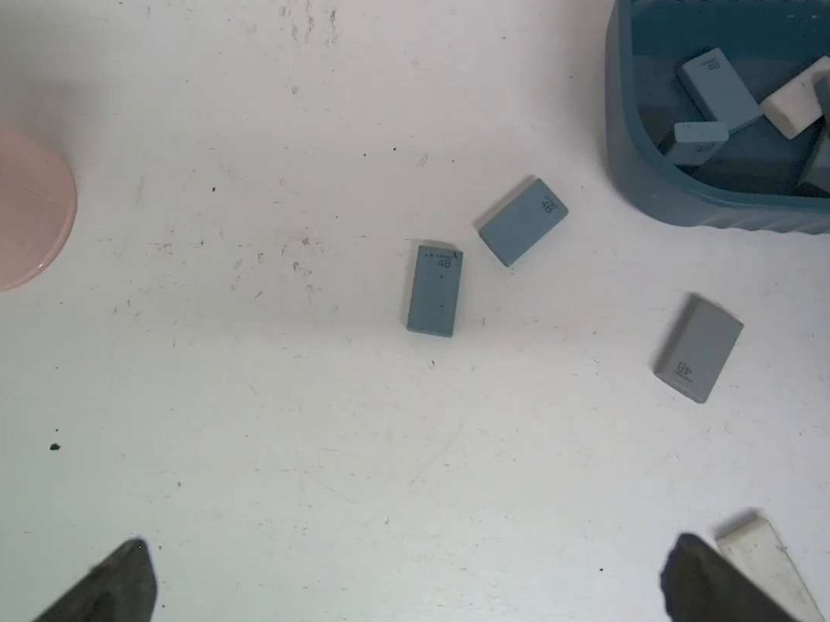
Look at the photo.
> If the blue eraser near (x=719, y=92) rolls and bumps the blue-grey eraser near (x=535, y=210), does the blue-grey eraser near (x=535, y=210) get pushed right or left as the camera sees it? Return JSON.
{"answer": "left"}
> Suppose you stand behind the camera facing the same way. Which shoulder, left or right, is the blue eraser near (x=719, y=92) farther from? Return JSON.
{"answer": "left"}
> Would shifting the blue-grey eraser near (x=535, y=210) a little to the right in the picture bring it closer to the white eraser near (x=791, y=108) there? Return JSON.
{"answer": "yes"}
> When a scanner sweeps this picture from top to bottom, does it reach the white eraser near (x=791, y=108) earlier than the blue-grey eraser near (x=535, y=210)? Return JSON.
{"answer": "yes"}
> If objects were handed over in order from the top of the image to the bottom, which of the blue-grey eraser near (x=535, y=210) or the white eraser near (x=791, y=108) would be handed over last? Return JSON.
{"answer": "the blue-grey eraser"}
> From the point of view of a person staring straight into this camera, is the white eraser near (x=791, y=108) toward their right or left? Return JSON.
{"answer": "left"}
